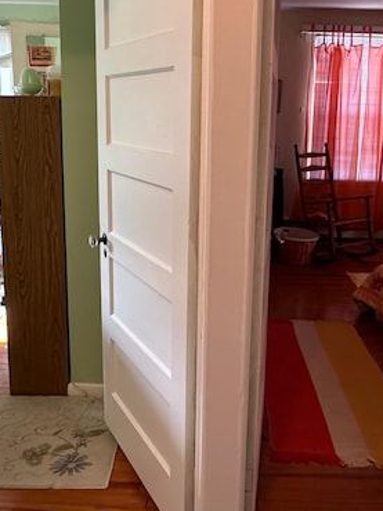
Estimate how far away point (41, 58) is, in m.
2.31
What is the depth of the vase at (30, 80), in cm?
219.1
